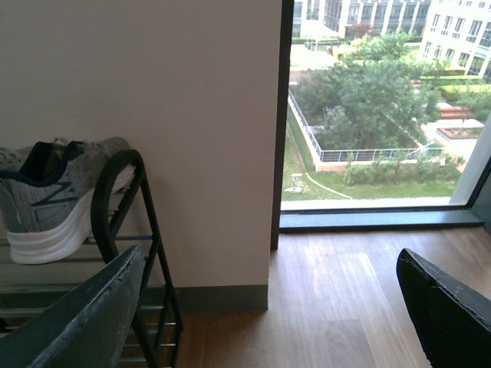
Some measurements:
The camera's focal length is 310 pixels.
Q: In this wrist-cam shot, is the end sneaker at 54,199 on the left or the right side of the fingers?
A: left
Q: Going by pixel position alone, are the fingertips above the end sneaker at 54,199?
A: no
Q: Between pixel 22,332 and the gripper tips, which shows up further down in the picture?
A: pixel 22,332
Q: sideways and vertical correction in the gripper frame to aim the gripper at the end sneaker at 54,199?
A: left by 0.228m / down by 0.117m
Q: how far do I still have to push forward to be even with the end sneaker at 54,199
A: 0.218m
